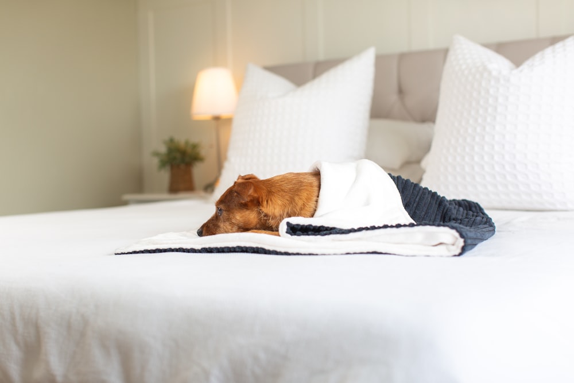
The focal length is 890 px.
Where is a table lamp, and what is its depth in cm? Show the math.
Position in the image: (214, 102)
Opposite edges: (212, 189), (214, 66)
Apparent size = sqrt((214 - 212)**2 + (189 - 66)**2) = 123 px
Actual size ~ 54.6 cm
Distance from the camera = focal length * actual size / apparent size = 890 * 54.6 / 123 = 395.1 cm
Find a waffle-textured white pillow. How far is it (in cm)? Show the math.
Position in the image: (299, 121)
Opposite edges: (213, 193), (372, 85)
Apparent size = sqrt((372 - 213)**2 + (193 - 85)**2) = 192 px
Actual size ~ 67.3 cm
Distance from the camera = focal length * actual size / apparent size = 890 * 67.3 / 192 = 312.0 cm
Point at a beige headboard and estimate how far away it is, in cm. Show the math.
Position in the image: (411, 77)
Opposite edges: (267, 68), (565, 36)
Apparent size = sqrt((565 - 267)**2 + (68 - 36)**2) = 300 px
Actual size ~ 118.3 cm
Distance from the camera = focal length * actual size / apparent size = 890 * 118.3 / 300 = 351.0 cm
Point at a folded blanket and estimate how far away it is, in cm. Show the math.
Position in the image: (354, 223)
Opposite edges: (116, 251), (483, 211)
Apparent size = sqrt((483 - 116)**2 + (251 - 211)**2) = 369 px
Actual size ~ 93.2 cm
Distance from the camera = focal length * actual size / apparent size = 890 * 93.2 / 369 = 224.8 cm
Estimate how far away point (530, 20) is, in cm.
346.2
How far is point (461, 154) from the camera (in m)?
2.75
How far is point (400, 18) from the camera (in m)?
3.73
